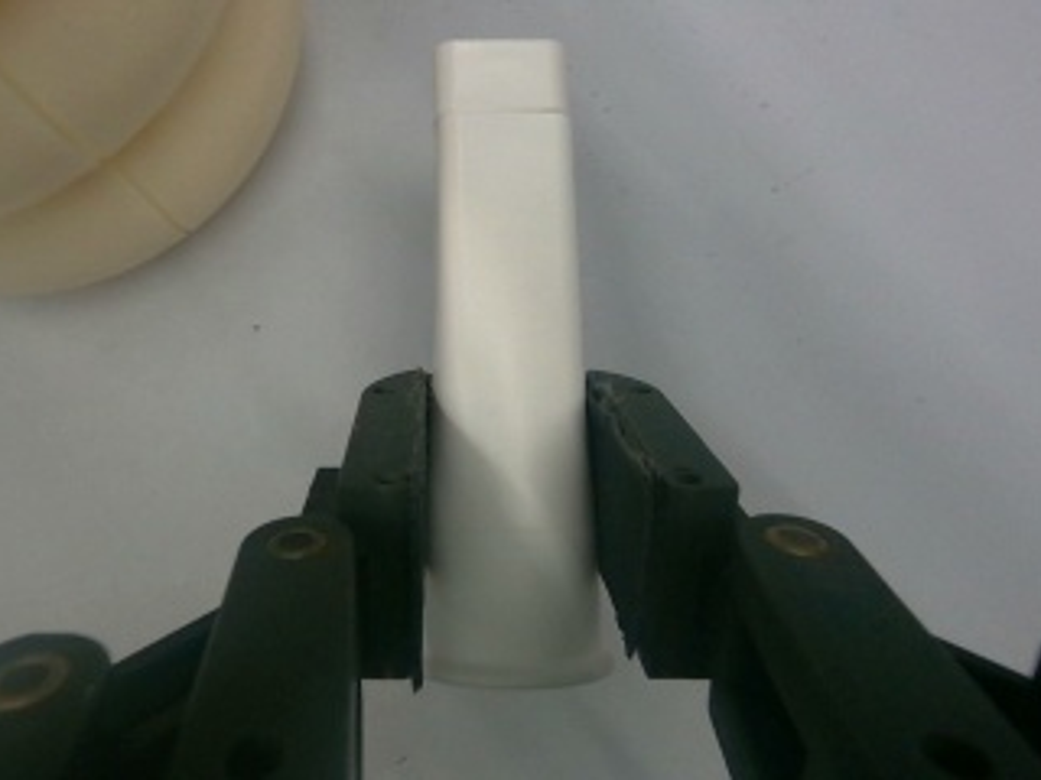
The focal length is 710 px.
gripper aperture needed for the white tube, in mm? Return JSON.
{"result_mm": 19}
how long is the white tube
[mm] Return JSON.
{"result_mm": 82}
